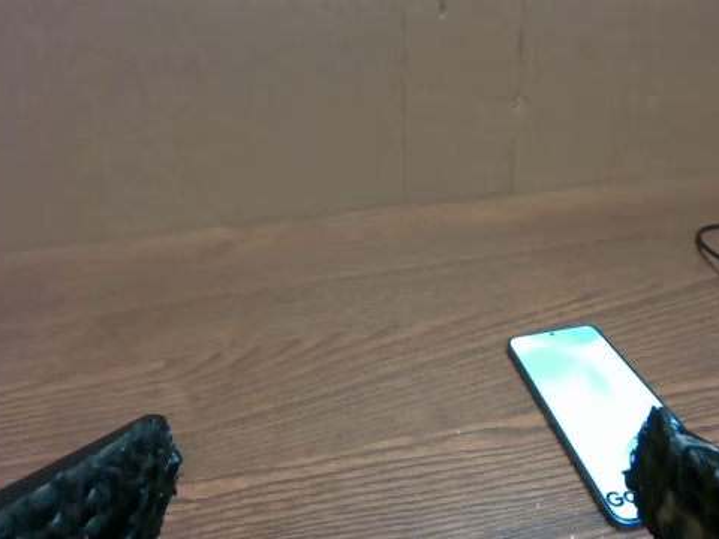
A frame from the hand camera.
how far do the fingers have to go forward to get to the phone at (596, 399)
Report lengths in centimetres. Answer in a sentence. Along the gripper's pointing direction, the phone at (596, 399) lies ahead of the fingertips by 17.9 cm.
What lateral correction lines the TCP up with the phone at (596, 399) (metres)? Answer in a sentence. The lateral offset of the phone at (596, 399) from the gripper fingertips is 0.121 m to the right.
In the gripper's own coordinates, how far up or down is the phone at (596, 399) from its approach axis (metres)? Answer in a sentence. The gripper's vertical error to the phone at (596, 399), expressed in its own frame, is 0.144 m down.
